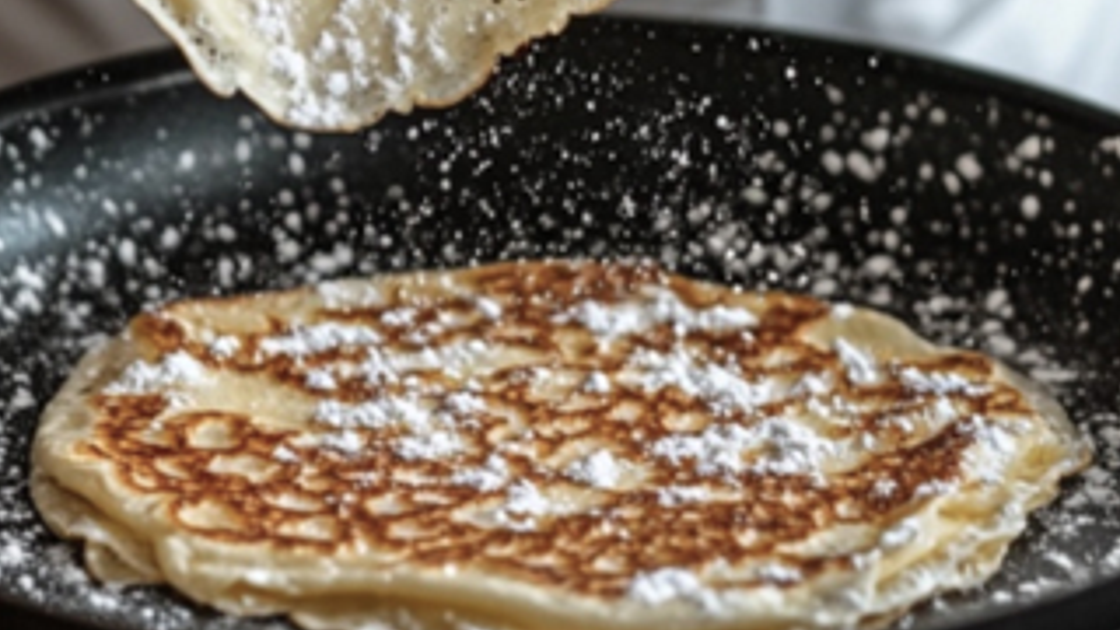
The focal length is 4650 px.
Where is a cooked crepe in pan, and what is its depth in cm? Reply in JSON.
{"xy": [547, 460], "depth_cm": 85.6}
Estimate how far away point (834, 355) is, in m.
0.90
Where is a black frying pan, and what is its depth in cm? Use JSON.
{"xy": [537, 159], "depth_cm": 97.9}
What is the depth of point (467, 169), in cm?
97.8
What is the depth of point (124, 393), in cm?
88.7
